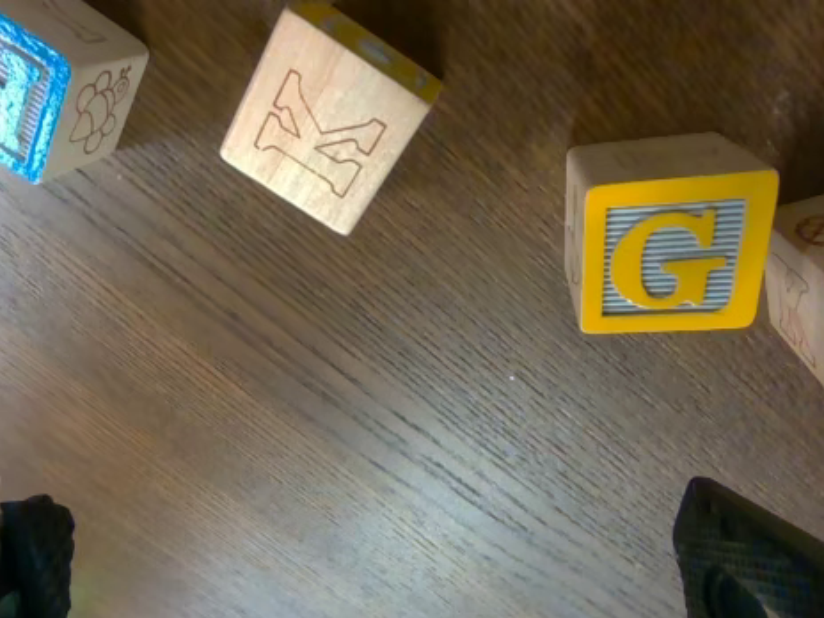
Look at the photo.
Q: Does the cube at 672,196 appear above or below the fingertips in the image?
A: Above.
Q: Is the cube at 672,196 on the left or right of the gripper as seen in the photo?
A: Right.
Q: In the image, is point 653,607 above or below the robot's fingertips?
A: Below.
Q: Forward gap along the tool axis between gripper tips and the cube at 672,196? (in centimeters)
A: 2.9 cm.
